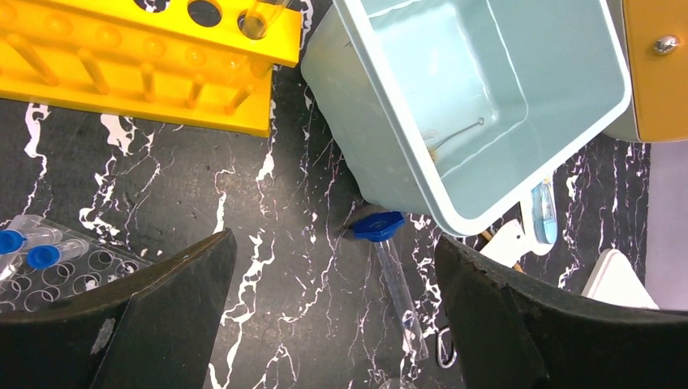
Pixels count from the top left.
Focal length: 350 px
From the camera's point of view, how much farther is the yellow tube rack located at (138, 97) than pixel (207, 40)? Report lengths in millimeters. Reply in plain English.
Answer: The range offset of the yellow tube rack located at (138, 97) beyond pixel (207, 40) is 49 millimetres.
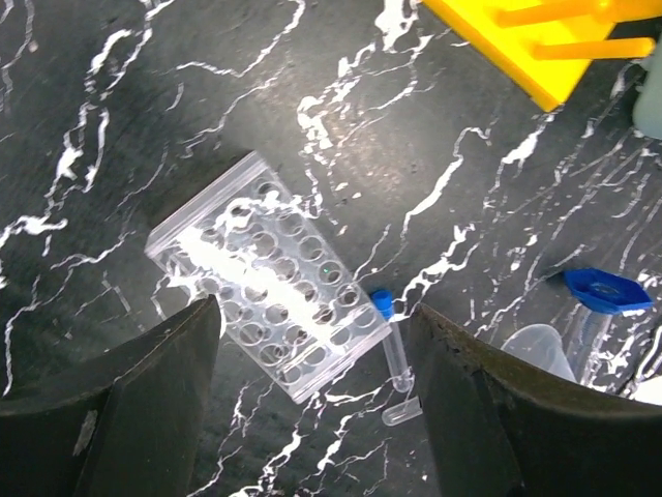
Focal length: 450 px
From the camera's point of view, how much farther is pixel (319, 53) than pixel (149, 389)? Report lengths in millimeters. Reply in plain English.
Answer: The range offset of pixel (319, 53) beyond pixel (149, 389) is 159 millimetres.
